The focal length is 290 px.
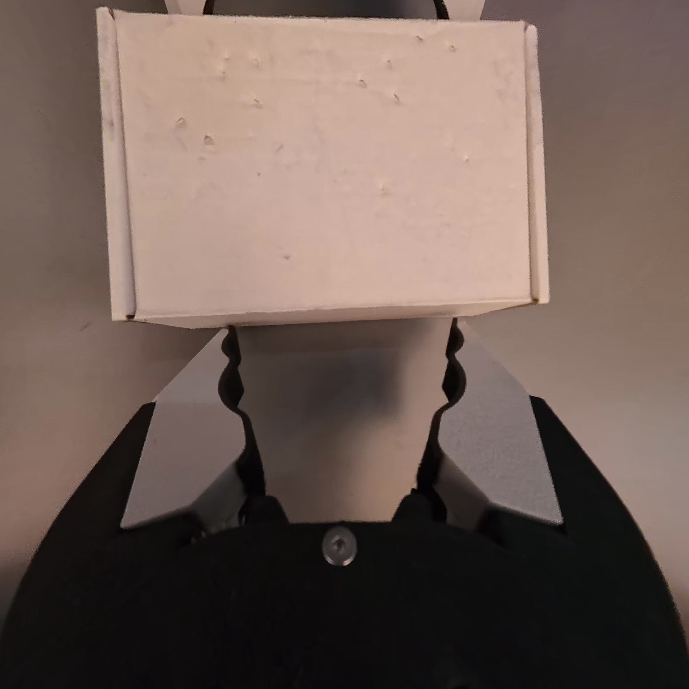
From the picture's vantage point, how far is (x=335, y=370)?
158 millimetres

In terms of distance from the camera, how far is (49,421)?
0.480 ft

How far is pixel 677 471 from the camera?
0.573ft

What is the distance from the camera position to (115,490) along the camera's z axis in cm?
6.3

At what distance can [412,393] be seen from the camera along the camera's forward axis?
0.531 ft

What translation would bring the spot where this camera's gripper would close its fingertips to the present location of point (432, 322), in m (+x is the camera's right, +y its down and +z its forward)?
(0.051, 0.001, 0.009)

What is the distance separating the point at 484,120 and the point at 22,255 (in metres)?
0.219

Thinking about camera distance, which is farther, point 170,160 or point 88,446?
point 88,446

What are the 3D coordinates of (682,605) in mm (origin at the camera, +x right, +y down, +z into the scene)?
(206, 159, 176)

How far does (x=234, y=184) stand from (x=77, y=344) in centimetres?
12.1

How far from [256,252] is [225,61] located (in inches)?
2.63

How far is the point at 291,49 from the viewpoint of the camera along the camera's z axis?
0.102 meters

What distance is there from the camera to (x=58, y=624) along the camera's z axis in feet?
0.147

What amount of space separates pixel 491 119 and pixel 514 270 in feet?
0.184

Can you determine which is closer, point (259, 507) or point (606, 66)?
point (259, 507)

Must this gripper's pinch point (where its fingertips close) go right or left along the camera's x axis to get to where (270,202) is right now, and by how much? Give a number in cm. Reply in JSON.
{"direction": "left", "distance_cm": 2.5}

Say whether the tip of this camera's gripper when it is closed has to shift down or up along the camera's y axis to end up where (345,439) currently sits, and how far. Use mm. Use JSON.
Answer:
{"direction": "down", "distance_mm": 65}

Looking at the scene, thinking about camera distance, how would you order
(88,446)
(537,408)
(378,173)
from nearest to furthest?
(537,408)
(378,173)
(88,446)

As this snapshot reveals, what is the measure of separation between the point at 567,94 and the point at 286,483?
0.270 m

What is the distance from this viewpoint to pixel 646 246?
17.1 centimetres

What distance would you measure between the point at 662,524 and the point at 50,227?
38.0 centimetres

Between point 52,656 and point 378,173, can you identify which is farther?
point 378,173

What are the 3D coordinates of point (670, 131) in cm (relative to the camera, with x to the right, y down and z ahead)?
(19.2, -12.5, 17.0)

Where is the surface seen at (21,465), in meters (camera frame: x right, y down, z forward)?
(-0.162, 0.061, 0.145)

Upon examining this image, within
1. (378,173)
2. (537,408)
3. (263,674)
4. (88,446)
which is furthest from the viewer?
(88,446)

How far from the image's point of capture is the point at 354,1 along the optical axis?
0.155 meters

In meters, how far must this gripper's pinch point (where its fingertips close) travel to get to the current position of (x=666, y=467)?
0.215
